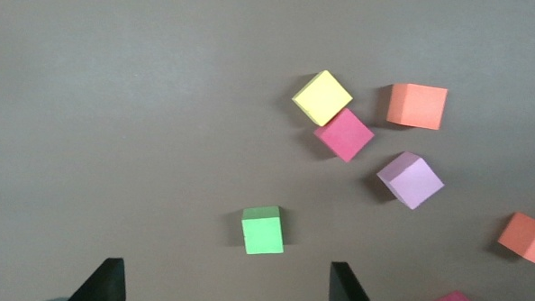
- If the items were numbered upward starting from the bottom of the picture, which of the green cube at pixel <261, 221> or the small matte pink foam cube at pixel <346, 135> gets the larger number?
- The small matte pink foam cube
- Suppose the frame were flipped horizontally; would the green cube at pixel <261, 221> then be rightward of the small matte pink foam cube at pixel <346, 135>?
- Yes
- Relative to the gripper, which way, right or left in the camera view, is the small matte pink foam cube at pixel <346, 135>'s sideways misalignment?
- Right
